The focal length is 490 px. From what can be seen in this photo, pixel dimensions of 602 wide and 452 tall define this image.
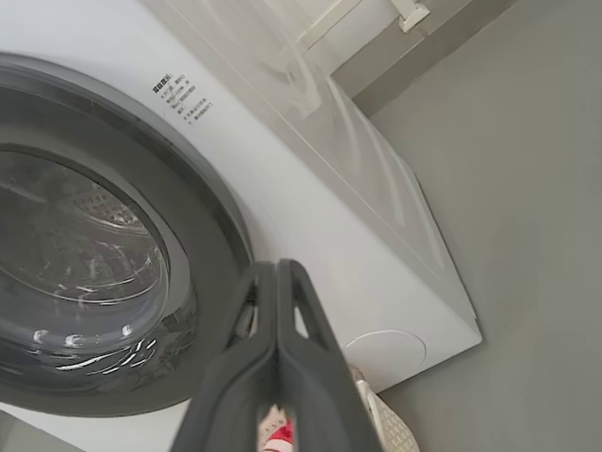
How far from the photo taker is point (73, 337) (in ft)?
1.80

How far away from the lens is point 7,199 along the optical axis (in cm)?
48.3

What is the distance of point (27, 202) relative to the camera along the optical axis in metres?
0.49

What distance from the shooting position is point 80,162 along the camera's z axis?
0.42 m

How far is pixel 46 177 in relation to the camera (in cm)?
48.4

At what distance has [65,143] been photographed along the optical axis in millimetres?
393

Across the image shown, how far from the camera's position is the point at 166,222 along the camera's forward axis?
17.51 inches

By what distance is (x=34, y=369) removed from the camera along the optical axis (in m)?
0.54
